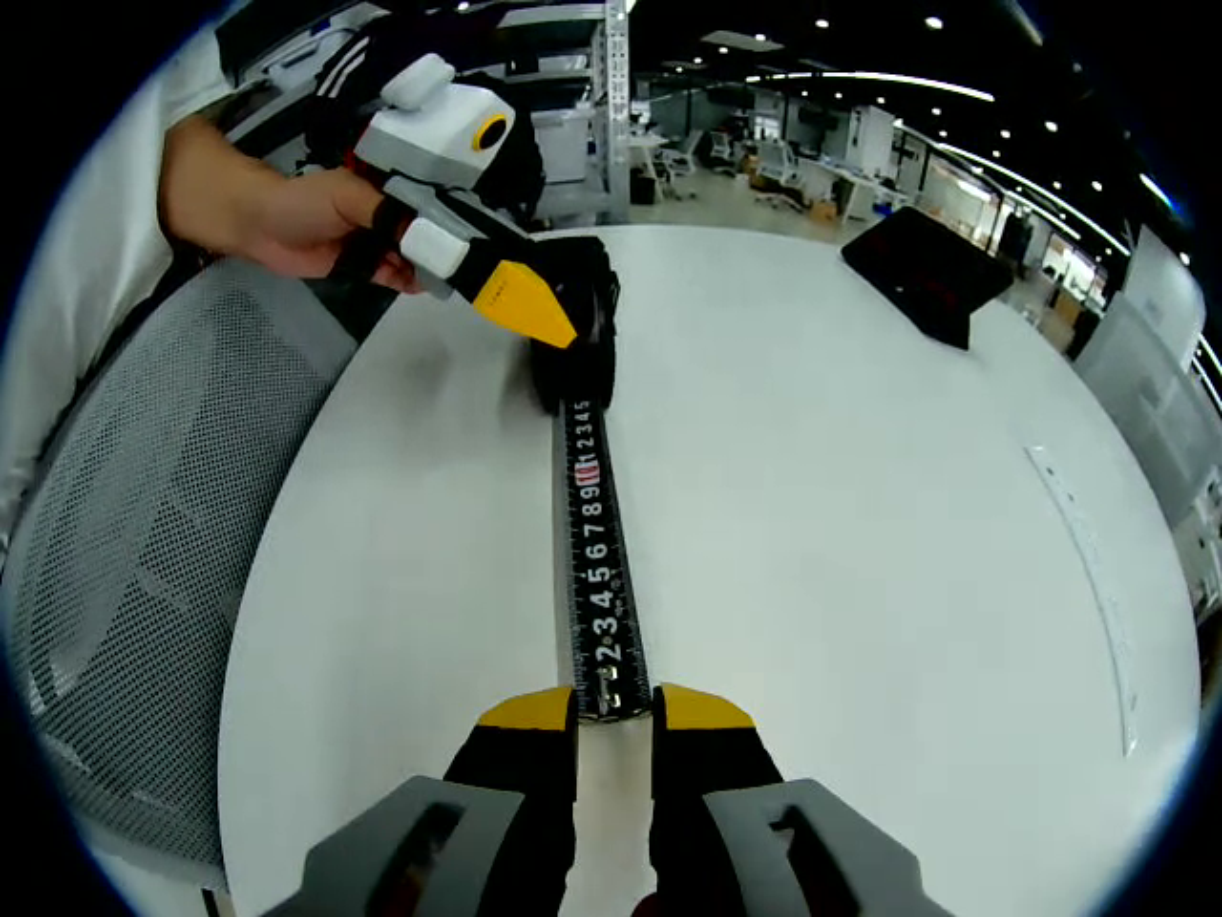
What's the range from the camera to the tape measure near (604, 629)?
Approximately 4.7 inches
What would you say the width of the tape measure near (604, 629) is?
Approximately 0.8 inches
